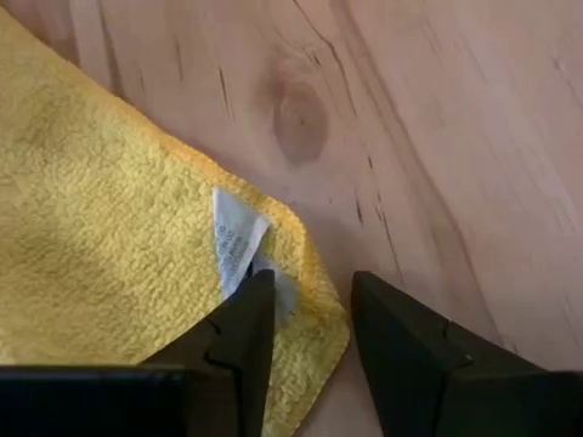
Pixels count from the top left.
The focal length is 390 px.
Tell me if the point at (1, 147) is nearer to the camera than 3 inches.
no
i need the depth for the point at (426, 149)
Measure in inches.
4.6
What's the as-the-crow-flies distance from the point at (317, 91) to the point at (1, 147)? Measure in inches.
3.9
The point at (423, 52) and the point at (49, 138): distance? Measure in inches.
4.7
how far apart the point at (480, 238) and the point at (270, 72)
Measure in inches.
3.2
